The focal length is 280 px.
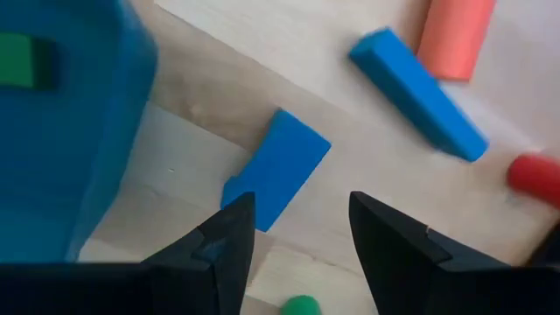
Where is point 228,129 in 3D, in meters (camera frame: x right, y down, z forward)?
(-0.030, -0.017, 0.167)

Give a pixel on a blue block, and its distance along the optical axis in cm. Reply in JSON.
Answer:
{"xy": [276, 171], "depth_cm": 14.6}

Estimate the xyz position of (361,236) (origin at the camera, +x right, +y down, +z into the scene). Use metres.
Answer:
(0.029, 0.028, 0.102)

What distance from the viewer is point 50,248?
5.48 inches

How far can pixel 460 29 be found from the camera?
141mm

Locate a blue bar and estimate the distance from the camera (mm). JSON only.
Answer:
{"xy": [420, 83], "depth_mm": 144}

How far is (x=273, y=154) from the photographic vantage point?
0.472ft

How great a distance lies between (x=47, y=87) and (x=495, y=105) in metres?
0.262

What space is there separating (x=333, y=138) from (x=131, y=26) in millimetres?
121

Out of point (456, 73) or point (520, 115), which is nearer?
point (456, 73)

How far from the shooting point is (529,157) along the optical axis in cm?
19.0

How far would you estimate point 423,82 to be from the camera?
0.474ft

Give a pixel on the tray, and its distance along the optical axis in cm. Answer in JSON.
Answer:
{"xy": [61, 131], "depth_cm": 15.7}

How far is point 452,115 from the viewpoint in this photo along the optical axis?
15.1 centimetres

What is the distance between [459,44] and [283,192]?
0.384 feet

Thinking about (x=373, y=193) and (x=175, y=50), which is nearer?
(x=175, y=50)

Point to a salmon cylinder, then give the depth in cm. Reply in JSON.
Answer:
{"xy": [455, 36], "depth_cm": 14.3}

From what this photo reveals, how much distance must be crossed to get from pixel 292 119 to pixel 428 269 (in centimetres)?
9.3

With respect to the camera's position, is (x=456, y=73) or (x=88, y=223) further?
(x=456, y=73)

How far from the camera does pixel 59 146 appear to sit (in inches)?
6.23

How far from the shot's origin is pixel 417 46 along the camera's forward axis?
0.167 metres
